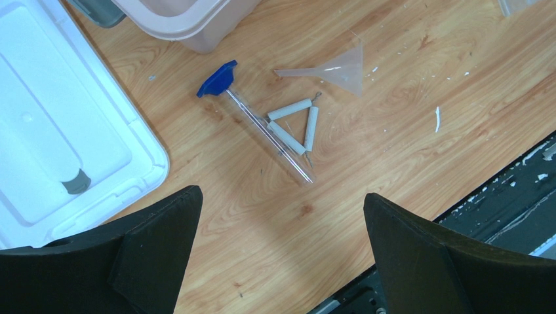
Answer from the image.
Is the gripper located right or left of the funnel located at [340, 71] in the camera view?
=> left
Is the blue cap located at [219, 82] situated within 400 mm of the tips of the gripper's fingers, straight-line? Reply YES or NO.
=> YES.
